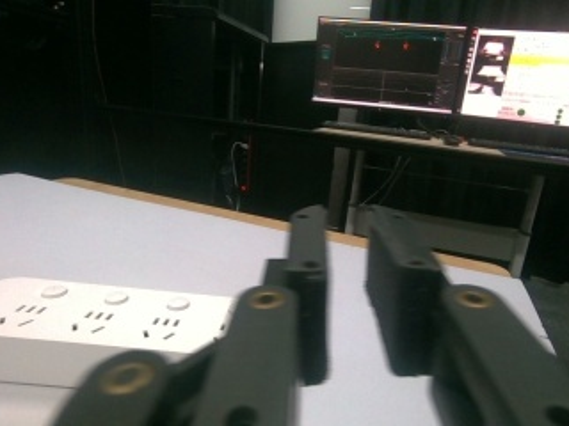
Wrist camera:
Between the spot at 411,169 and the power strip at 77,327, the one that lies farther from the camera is the spot at 411,169.
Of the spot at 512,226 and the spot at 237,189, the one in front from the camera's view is the spot at 512,226.
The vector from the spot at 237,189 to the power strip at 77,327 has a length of 2.13 m.
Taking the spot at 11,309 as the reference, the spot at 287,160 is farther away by 2.13 m.
